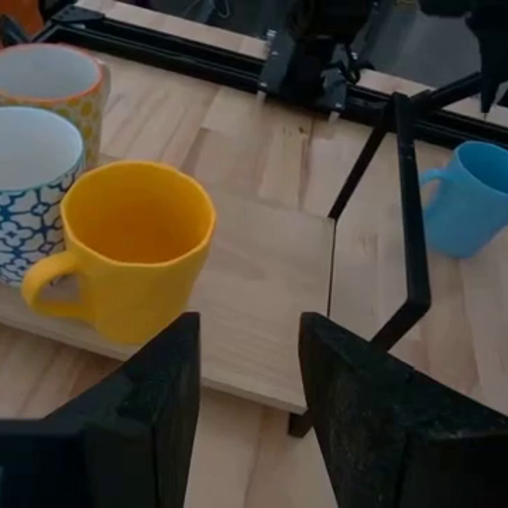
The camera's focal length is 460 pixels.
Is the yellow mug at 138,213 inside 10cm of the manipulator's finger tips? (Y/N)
N
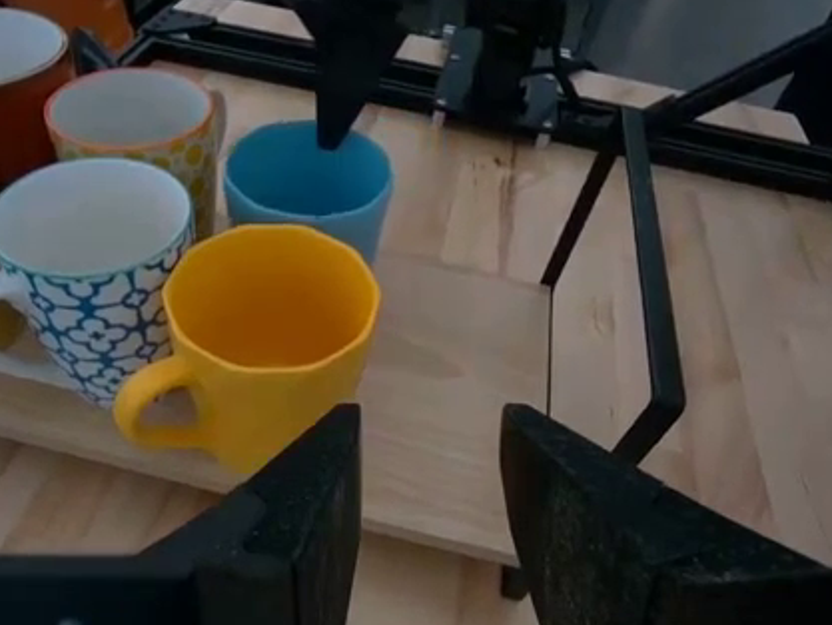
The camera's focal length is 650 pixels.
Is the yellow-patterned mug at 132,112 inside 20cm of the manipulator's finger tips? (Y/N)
N
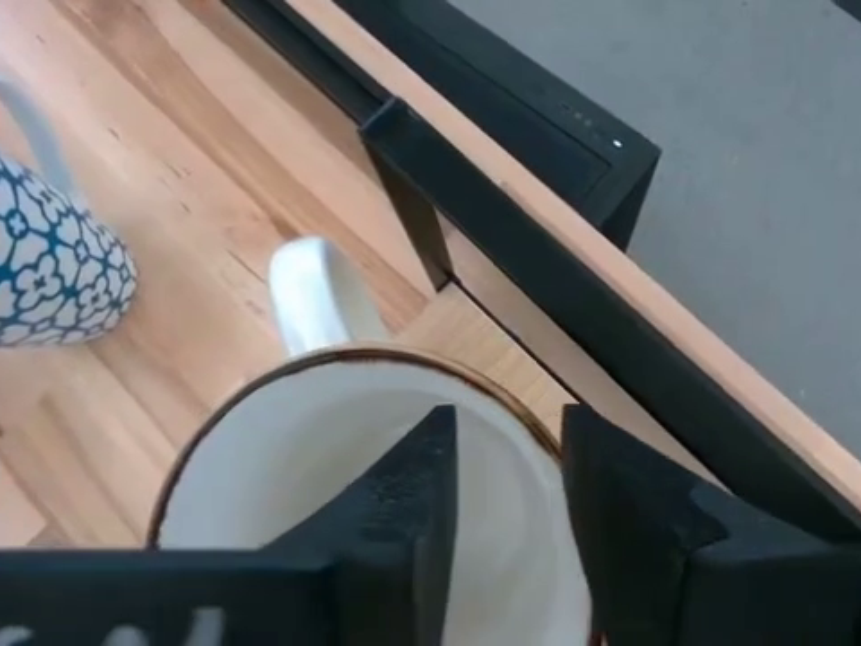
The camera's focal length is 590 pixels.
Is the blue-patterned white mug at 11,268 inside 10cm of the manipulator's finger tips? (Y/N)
N
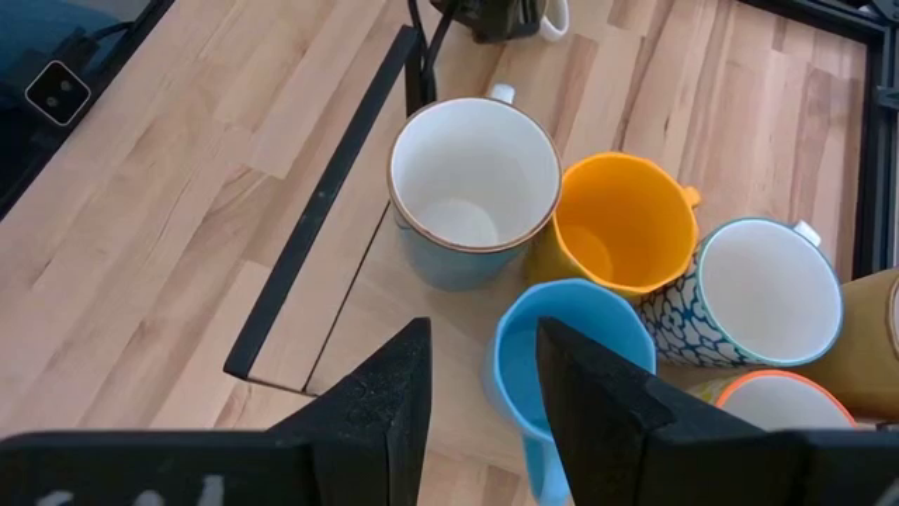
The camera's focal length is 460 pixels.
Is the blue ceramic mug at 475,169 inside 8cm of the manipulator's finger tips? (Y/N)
N
